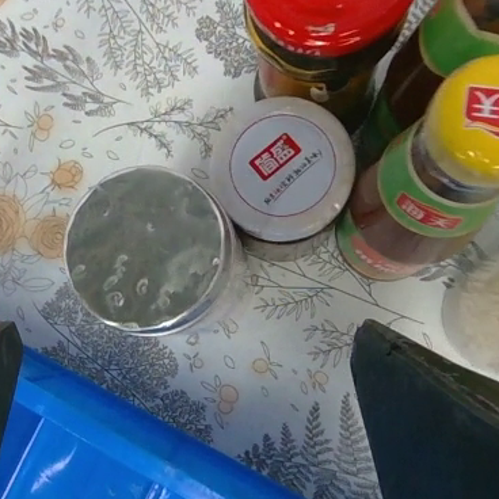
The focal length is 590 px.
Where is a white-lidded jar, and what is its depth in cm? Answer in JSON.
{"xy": [282, 157], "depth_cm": 24.8}
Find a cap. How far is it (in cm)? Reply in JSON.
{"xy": [498, 122], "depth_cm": 14.4}
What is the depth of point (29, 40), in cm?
38.2
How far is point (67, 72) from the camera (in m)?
0.374
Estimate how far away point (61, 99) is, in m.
0.373
